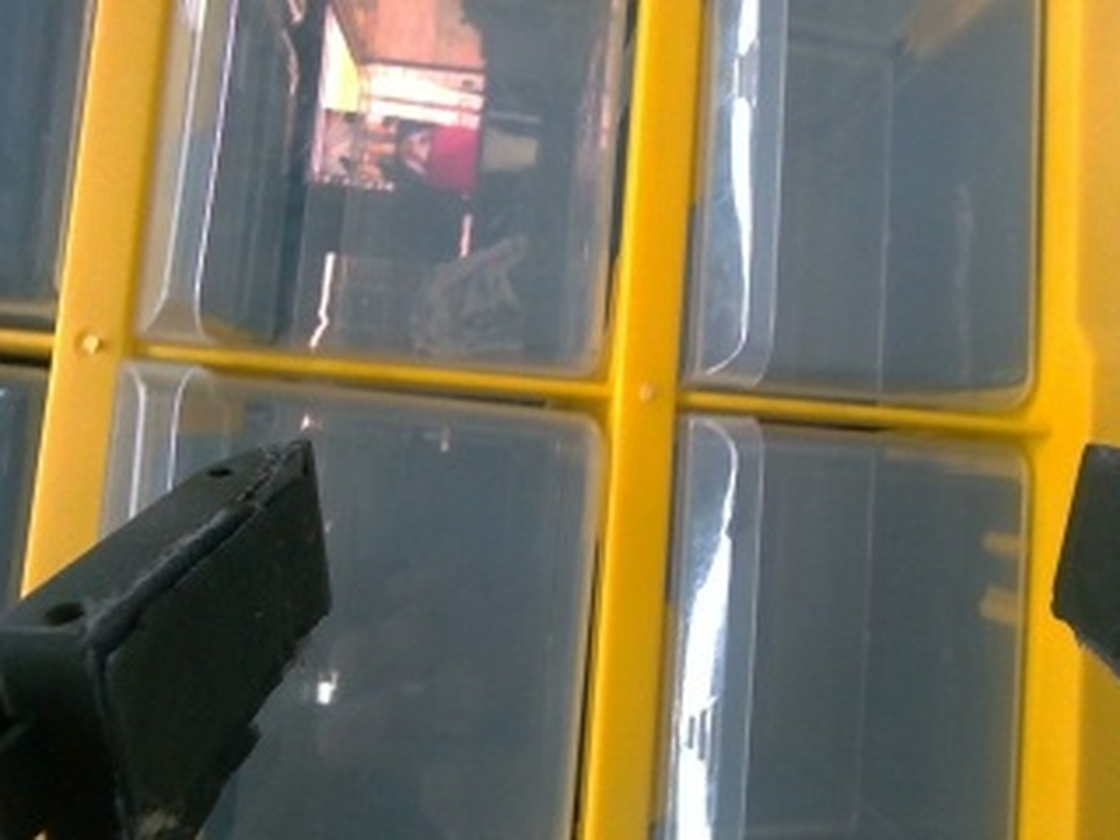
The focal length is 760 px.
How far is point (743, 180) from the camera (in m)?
0.147
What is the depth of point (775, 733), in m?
0.149
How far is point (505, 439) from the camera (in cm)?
14.3
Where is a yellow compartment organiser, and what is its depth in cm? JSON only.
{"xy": [1090, 729], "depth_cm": 15.3}
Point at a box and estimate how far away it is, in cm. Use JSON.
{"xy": [848, 589], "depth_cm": 15.5}
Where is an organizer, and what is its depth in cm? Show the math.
Location: (383, 194)
Edges: (164, 161), (611, 188)
Size in pixels = √((611 − 164)² + (188 − 161)²) = 448 px
Actual size ≈ 8.1 cm
Depth = focal length × actual size ÷ size in pixels = 760 × 8.1 ÷ 448 = 13.7 cm
